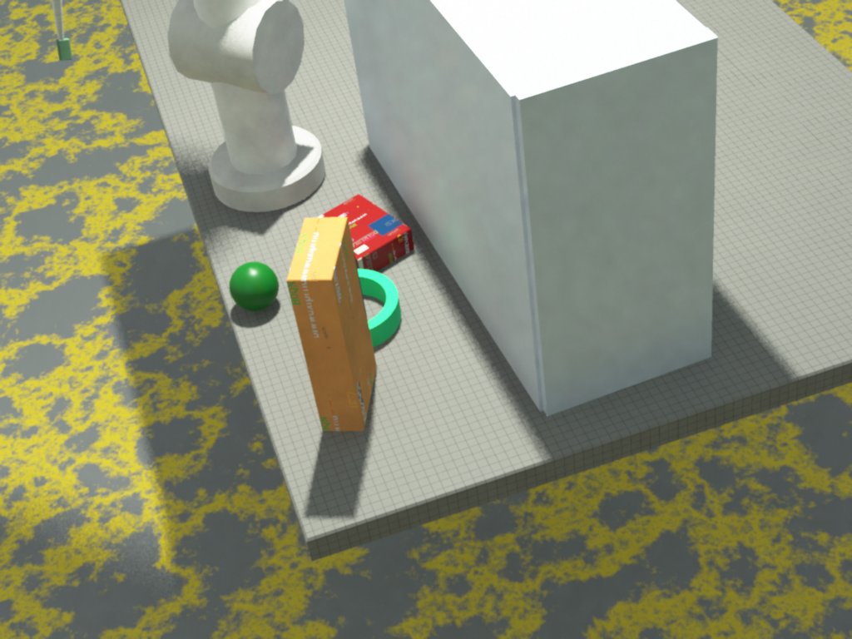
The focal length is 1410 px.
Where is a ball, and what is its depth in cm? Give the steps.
Position in the image: (254, 286)
Edge pixels: (254, 261), (254, 310)
Apparent size = 310 - 261 = 49 px
Physical size: about 4.9 cm
Depth = focal length * physical size / apparent size = 1410 * 4.9 / 49 = 141.0 cm
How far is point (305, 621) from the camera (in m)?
1.99
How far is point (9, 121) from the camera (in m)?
3.09
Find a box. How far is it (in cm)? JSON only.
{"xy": [373, 233], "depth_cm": 145.1}
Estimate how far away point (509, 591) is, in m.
1.98
